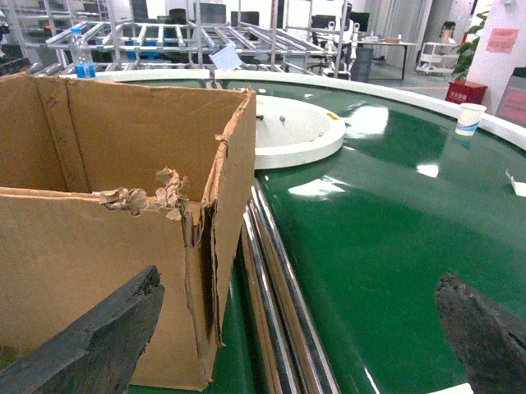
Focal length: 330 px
Operator: how far away is the box from the paper cup
Robot: 109.6cm
Operator: Which one is farther, camera-wise: the paper cup or the box?
Robot: the paper cup
Operator: What is the longest dimension of the paper cup?
Robot: 10.0cm
